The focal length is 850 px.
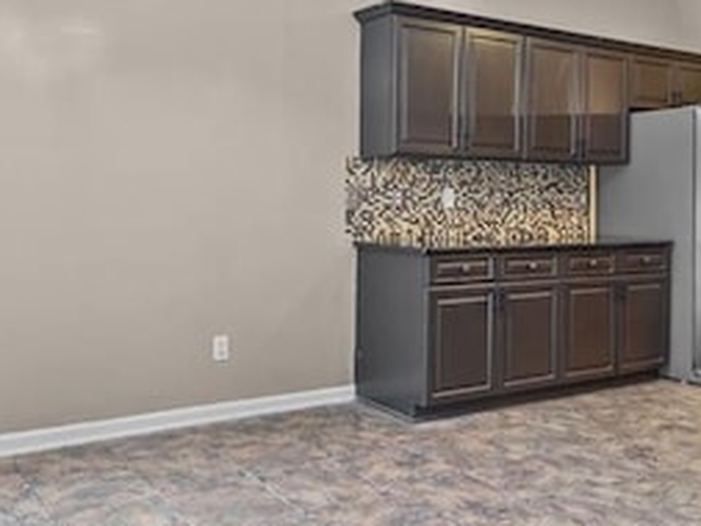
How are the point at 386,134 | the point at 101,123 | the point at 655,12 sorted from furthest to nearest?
the point at 655,12 > the point at 386,134 > the point at 101,123

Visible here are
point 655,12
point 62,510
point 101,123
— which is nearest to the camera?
point 62,510

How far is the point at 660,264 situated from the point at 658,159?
694 mm

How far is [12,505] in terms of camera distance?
3234mm

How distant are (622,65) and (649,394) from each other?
212 centimetres

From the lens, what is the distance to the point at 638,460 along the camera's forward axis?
3851mm

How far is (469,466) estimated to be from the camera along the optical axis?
376 cm

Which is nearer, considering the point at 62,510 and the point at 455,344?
the point at 62,510

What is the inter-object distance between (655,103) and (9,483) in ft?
15.0

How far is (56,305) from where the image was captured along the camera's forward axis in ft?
12.7

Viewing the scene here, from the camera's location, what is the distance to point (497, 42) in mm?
4915

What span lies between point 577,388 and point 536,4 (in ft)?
8.28

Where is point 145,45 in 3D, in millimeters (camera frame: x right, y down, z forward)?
(-994, -1060, 3999)

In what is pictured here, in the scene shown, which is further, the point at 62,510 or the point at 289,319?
the point at 289,319

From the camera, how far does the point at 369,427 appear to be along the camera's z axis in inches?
172

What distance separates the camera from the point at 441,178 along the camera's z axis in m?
5.19

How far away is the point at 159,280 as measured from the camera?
13.6ft

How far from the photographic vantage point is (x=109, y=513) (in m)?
3.18

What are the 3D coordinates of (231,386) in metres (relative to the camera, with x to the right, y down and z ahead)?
(-0.62, 0.62, 4.44)

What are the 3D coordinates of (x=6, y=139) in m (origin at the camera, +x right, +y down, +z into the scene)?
(-1.52, -0.55, 3.68)

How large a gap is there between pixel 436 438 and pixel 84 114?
226 cm

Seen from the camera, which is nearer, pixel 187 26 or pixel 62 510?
pixel 62 510

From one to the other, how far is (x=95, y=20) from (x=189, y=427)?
2018 mm
